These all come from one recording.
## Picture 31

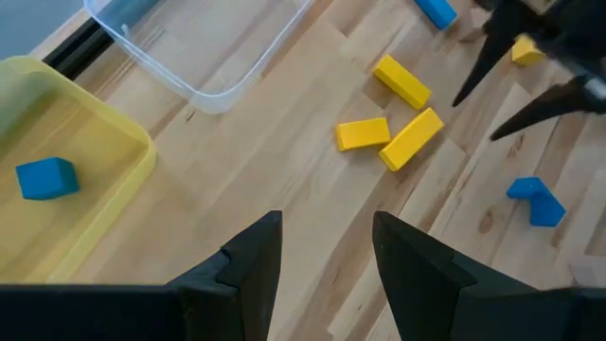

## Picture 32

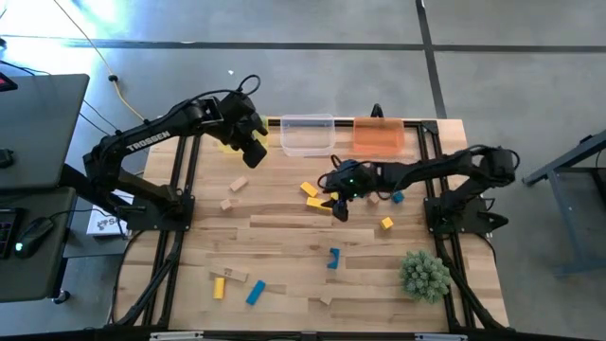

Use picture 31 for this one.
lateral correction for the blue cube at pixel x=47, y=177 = 9.0 in to the left
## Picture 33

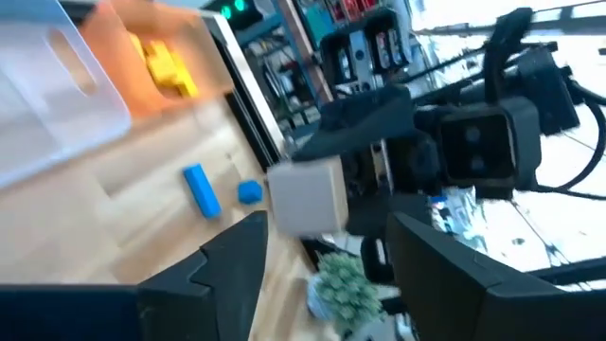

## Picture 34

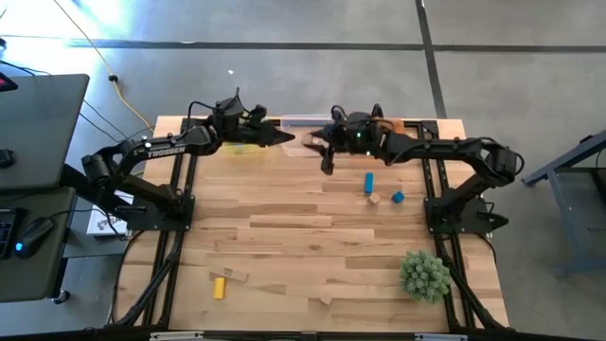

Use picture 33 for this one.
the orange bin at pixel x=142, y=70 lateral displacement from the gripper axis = 7.3 in to the left
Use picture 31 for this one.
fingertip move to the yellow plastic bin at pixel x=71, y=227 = 9.0 in to the left, 3.5 in down and 5.9 in forward
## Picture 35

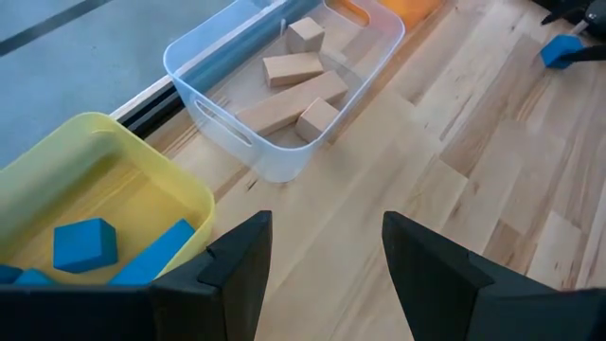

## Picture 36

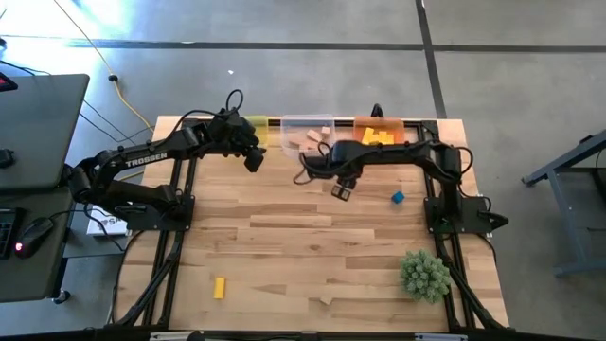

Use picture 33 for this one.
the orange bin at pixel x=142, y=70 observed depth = 12.8 in
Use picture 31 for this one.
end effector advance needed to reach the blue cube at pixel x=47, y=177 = 5.6 in
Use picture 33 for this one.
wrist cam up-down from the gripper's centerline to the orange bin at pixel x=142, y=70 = 1.9 in up
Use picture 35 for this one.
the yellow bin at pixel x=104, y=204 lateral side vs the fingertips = Left
